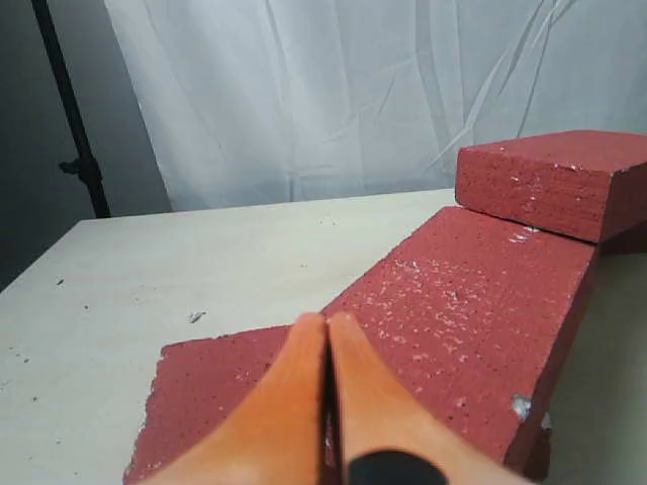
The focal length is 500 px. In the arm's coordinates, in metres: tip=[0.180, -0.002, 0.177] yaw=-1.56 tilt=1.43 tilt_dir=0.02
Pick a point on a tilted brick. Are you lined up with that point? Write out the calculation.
Tilted brick: at (470, 314)
Where the gripper would land if it went straight down: below the picture
Error right in the picture ≈ 0.074 m
Error up in the picture ≈ 0.130 m
Picture right, in the arm's axes = (cos(yaw), sin(yaw)) = (cos(-1.56), sin(-1.56)) = (0.011, -1.000)
Picture up, in the arm's axes = (-sin(yaw), cos(yaw)) = (1.000, 0.011)
Move = error right × picture right + error up × picture up = 0.074 × (0.011, -1.000) + 0.130 × (1.000, 0.011) = (0.131, -0.073) m
Goal = tip + move = (0.180, -0.002) + (0.131, -0.073) = (0.311, -0.075) m
Distance to move = √(0.131² + (-0.073)²) = 0.150 m
Lined up (within 0.02 m)? 0.150 ≥ 0.02, so no
